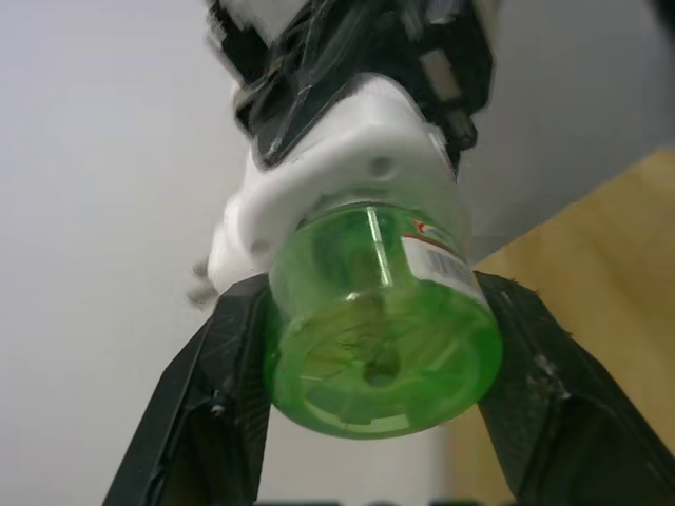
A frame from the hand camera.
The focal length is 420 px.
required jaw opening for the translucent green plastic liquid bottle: 0.037 m
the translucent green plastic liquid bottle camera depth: 0.071 m
